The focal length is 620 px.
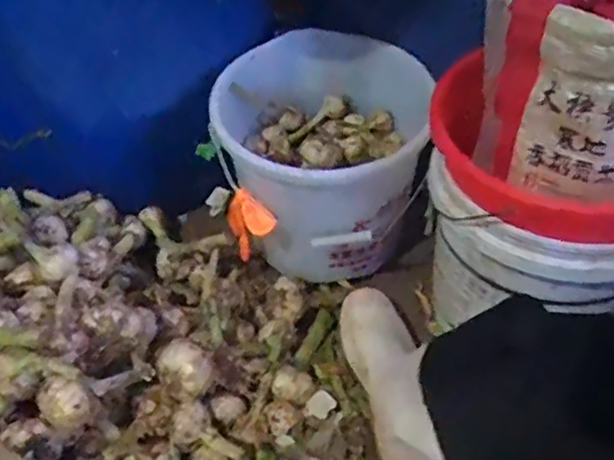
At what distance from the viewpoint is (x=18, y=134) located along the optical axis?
2.718ft

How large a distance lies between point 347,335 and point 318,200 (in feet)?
0.557

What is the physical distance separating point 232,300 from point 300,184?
0.191 m

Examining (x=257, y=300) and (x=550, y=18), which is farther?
(x=257, y=300)

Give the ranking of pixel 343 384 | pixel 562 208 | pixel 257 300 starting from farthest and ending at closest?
pixel 257 300 > pixel 343 384 > pixel 562 208

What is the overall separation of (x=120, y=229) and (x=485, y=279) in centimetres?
48.6

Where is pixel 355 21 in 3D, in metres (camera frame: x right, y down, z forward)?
(0.070, -0.297, 0.884)

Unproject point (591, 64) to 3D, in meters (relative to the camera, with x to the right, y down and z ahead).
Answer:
(0.242, -0.141, 0.527)

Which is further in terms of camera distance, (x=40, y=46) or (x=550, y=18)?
(x=40, y=46)

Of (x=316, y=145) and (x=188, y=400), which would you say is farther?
(x=316, y=145)

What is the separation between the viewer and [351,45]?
836 mm

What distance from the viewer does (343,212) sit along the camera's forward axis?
735 millimetres

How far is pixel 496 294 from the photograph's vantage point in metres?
0.652

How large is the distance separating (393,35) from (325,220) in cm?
28.9

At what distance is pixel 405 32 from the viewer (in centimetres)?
81.2

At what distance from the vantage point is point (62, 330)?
593mm

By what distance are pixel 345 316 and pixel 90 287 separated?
11.81 inches

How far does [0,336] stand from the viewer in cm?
57.3

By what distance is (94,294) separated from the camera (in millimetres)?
706

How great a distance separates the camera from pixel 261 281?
88.1 centimetres

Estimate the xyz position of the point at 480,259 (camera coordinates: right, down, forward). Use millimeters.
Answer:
(177, 30, 632)

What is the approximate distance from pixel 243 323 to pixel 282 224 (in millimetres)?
133

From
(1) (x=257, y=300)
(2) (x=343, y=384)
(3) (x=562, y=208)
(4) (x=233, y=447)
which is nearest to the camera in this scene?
(3) (x=562, y=208)
